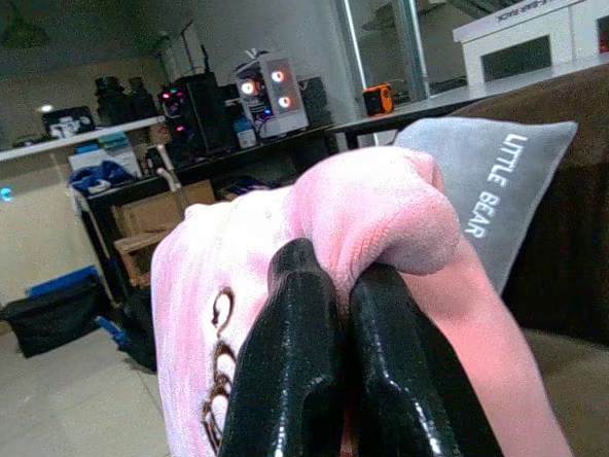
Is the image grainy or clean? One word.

Grainy

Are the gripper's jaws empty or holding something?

The jaws are holding a bunched-up piece of cloth.

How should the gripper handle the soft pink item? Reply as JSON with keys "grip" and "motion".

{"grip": "firm enough to keep the fabric from slipping", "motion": "lift slowly and avoid snagging or dragging it"}

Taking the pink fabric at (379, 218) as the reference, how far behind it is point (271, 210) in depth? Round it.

My estimate is 6 centimeters.

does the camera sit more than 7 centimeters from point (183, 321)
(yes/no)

Yes

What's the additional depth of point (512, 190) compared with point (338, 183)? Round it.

44 centimeters.

